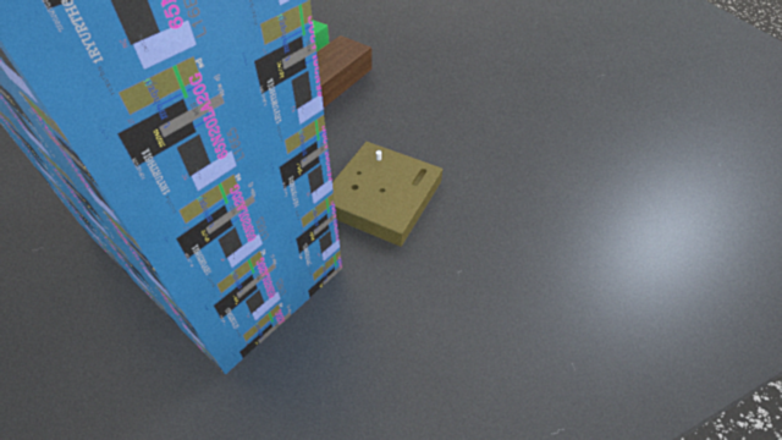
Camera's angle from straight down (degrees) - 39 degrees
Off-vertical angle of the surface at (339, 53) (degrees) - 90 degrees
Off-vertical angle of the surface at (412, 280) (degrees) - 90 degrees
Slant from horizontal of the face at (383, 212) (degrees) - 0 degrees
